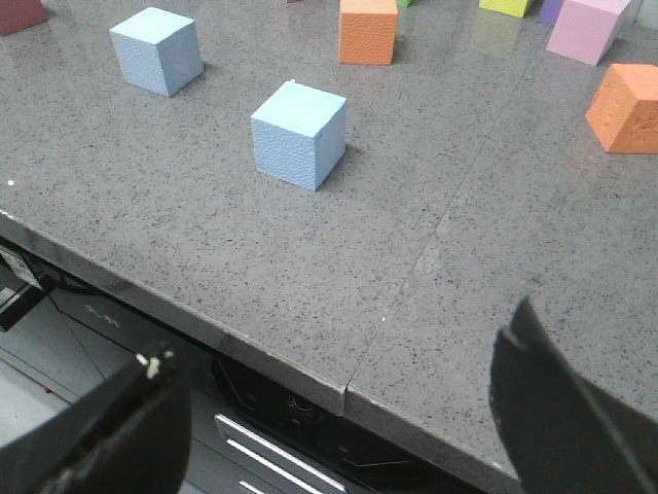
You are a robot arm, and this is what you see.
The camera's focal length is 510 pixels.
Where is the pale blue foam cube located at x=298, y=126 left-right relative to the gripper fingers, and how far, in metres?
left 0.027
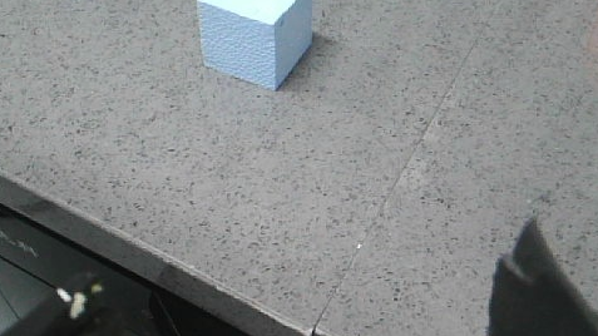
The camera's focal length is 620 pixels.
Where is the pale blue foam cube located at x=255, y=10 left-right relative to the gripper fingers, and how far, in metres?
left 0.027
